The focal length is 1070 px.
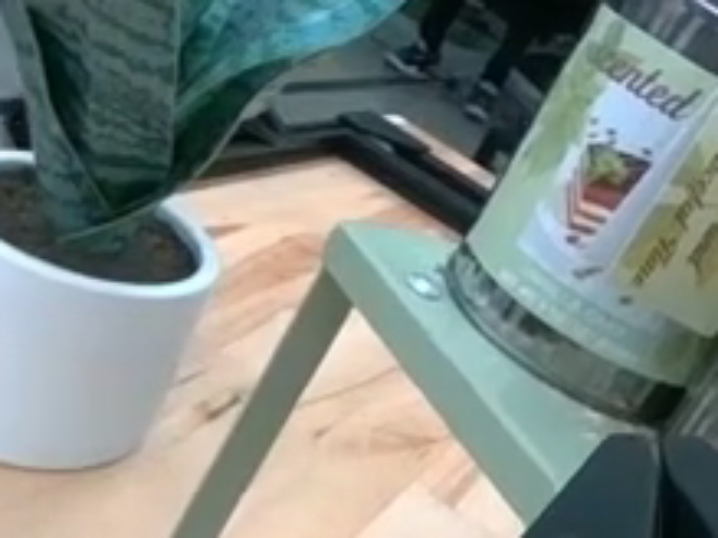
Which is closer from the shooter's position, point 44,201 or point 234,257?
point 44,201

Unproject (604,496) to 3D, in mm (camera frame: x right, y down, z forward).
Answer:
(20, 19, 85)

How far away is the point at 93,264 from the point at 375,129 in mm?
479

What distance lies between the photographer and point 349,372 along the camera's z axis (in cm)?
50.8

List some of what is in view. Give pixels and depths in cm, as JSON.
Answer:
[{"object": "silver holders", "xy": [650, 198], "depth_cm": 20.7}]

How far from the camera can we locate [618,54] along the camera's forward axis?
0.21m

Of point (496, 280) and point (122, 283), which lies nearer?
point (496, 280)

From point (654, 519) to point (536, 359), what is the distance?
0.15 m

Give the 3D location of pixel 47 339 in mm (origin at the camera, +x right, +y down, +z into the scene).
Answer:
(-95, 23, 356)

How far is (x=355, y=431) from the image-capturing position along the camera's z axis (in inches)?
18.27

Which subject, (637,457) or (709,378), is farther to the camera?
(709,378)

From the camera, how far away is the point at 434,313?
238 millimetres

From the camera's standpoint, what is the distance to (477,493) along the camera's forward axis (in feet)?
1.50

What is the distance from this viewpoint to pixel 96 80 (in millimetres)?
328

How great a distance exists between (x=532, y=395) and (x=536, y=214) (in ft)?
0.13

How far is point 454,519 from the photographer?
434 millimetres

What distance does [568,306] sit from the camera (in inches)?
8.75

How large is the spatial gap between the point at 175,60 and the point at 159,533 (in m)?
0.16
